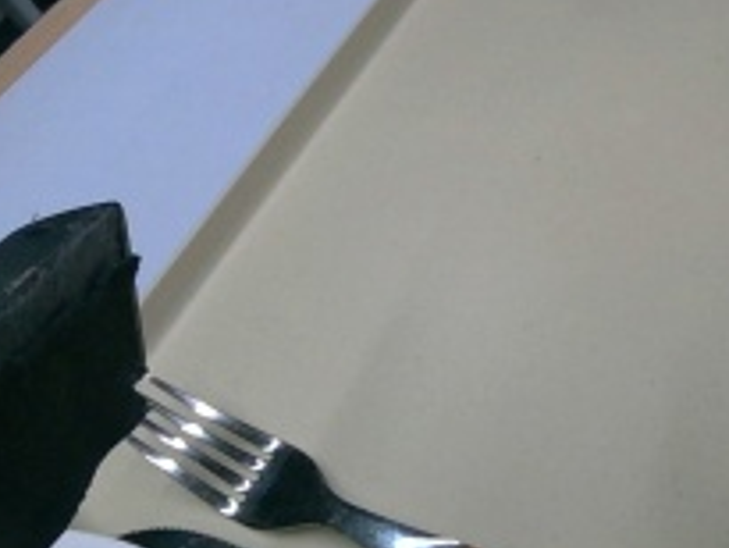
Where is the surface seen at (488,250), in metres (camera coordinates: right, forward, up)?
(0.038, 0.233, 0.007)

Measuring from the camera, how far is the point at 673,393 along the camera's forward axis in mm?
181

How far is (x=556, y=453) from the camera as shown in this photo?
18.3 centimetres

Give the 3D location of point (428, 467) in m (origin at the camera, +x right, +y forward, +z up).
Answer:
(0.016, 0.194, -0.049)

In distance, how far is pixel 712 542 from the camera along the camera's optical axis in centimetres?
15.7

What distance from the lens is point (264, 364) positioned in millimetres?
238

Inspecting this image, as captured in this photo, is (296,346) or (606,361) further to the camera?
(296,346)

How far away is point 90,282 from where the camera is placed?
0.09 metres

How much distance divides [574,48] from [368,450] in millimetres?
168

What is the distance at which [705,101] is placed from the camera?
238 millimetres

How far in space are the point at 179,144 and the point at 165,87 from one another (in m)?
0.05

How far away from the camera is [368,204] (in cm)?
26.6

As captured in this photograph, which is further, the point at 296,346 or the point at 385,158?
the point at 385,158

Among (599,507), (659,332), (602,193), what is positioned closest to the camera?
(599,507)

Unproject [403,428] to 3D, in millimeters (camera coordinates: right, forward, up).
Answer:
(11, 205, -41)

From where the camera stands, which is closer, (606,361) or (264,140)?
(606,361)

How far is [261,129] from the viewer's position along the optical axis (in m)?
0.33

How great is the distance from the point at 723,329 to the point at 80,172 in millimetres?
285

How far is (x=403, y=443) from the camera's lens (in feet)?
0.66

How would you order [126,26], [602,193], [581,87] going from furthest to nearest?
[126,26], [581,87], [602,193]

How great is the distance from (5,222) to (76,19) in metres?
0.21

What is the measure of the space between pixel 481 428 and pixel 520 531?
0.03 metres

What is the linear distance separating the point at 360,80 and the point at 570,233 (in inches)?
5.06
